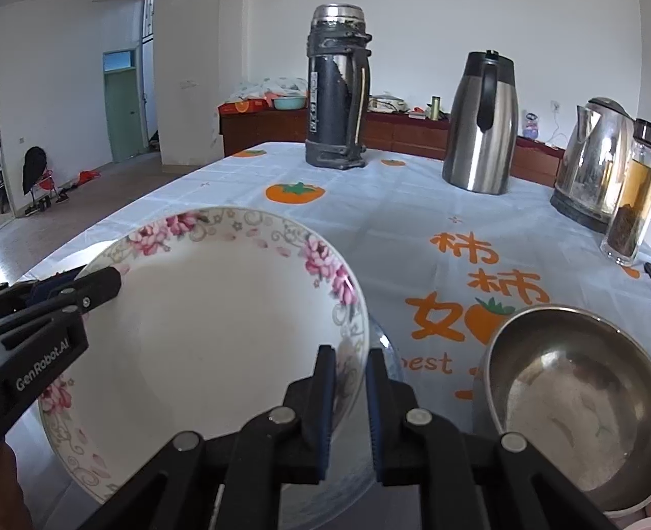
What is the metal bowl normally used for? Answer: It is normally used for holding or mixing food.
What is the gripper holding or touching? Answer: A plate with a floral rim
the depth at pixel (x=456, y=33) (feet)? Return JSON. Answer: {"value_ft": 6}
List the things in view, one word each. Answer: plate, bowl, thermos, kettle, jug, tablecloth, gripper, cabinet, door, wall
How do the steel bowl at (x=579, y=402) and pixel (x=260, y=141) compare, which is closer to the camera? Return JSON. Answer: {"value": "steel bowl at (x=579, y=402)"}
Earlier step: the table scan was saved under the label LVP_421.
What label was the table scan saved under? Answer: The table scan was saved under the label LVP_421.
